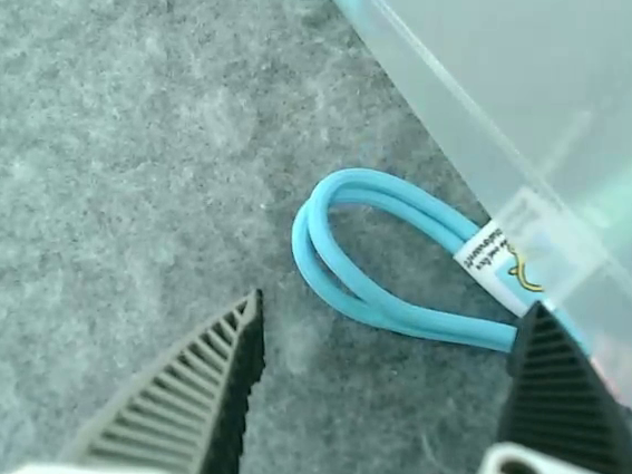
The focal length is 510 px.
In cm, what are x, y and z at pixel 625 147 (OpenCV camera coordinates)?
(9.8, -2.8, 16.3)

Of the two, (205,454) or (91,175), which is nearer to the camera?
(205,454)

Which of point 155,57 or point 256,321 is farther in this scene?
point 155,57

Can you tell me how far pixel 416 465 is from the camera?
14.8 cm

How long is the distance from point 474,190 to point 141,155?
0.110 metres

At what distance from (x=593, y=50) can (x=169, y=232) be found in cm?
15.1

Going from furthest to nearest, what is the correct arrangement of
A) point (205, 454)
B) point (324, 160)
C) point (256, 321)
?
point (324, 160) > point (256, 321) > point (205, 454)

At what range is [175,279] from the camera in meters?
0.162

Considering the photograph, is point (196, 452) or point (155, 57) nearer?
point (196, 452)

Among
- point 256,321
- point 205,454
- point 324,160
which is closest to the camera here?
point 205,454

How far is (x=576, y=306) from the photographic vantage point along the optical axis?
0.150m

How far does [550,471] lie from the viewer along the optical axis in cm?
7.7

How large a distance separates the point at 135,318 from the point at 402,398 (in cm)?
8.6

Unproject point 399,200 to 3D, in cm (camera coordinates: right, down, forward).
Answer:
(2.5, -1.1, 15.3)

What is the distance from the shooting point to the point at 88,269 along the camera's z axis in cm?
16.3

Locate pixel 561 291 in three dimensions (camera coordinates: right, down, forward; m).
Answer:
(0.073, 0.016, 0.153)

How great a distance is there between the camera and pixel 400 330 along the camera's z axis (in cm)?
14.7

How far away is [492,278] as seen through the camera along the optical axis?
0.150 meters

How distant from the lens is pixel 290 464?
14.9cm

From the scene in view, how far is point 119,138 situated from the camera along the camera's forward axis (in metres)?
0.170

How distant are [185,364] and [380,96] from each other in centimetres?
11.1

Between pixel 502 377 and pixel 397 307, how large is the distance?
0.038 meters

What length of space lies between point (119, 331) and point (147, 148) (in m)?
0.060
